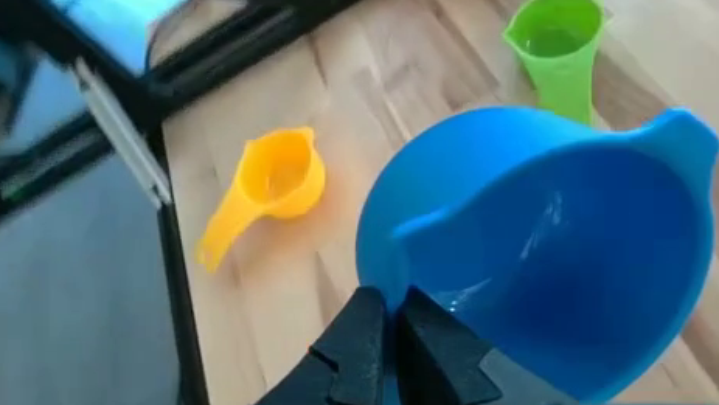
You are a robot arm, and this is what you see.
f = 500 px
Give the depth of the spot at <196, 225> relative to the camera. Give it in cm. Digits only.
46.9
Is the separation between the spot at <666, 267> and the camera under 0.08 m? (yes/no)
no
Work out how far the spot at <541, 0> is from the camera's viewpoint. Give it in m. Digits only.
0.397
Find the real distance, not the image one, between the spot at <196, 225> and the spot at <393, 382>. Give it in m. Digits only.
0.410
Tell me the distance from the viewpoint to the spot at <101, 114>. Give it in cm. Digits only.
47.7
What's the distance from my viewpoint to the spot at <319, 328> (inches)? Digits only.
14.9
